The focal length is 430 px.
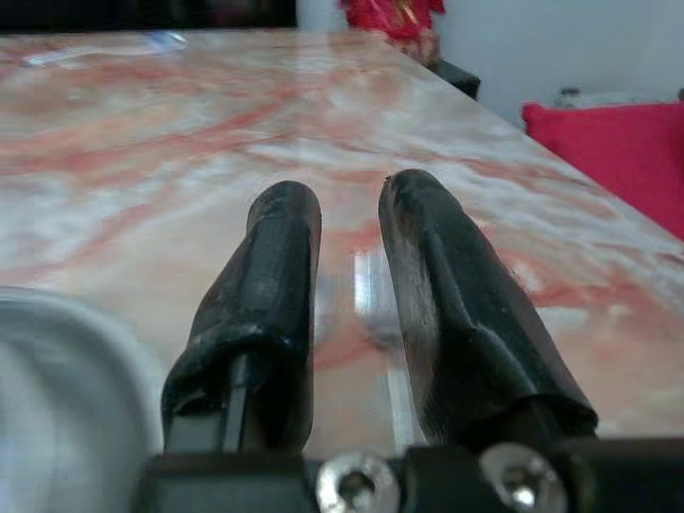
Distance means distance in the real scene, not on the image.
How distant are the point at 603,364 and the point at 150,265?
0.777 feet

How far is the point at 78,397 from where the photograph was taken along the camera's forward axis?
12.8cm

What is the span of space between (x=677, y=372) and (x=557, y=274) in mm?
74

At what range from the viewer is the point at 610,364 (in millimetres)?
195

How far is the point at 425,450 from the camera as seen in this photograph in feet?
0.200

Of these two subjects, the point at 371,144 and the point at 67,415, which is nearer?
the point at 67,415

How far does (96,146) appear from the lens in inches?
14.99

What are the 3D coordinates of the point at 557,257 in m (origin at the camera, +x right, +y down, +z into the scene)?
(0.132, 0.003, 0.262)

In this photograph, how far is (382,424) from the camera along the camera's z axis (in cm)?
16.4

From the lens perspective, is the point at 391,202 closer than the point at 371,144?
Yes

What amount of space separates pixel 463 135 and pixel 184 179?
0.266 metres

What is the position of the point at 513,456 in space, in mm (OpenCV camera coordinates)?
(24, 29, 60)

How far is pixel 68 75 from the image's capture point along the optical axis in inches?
22.80

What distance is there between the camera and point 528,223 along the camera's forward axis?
0.961ft

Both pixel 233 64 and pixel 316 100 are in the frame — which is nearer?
pixel 316 100

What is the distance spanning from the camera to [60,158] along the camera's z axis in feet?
1.176

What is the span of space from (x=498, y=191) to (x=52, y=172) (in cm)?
34.8

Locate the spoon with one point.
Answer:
(369, 290)
